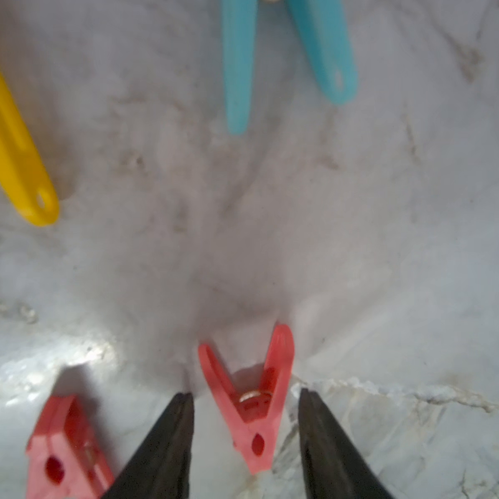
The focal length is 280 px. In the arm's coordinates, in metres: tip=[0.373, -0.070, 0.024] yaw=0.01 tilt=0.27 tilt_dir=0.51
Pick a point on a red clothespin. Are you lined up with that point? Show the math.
Red clothespin: pixel (250, 414)
Spot straight below the gripper: (249, 405)
Error right in the image: about 0.000 m
Error up in the image: about -0.003 m
Image right, in the arm's axes = (cos(yaw), sin(yaw)) = (cos(0.01), sin(0.01)) = (1.000, 0.010)
Image up, in the arm's axes = (-sin(yaw), cos(yaw)) = (-0.010, 1.000)
Move = error right * image right + error up * image up = 0.000 * (1.000, 0.010) + (-0.003) * (-0.010, 1.000) = (0.000, -0.003) m
Target = tip + move = (0.373, -0.070) + (0.000, -0.003) = (0.373, -0.073) m
Length of the move = sqrt(0.000^2 + (-0.003)^2) = 0.003 m
Lined up (within 0.02 m)? 0.003 < 0.02, so yes
